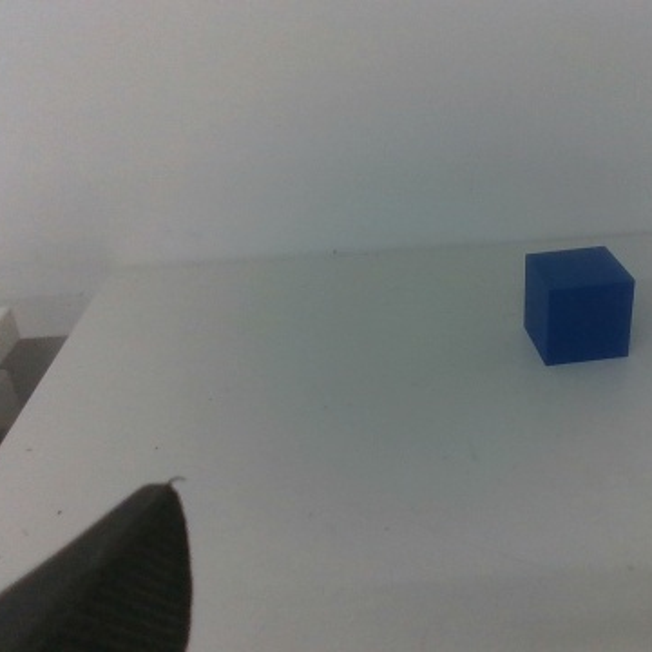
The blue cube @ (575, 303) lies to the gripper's right.
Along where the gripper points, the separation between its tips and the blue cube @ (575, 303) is 33.0 centimetres.
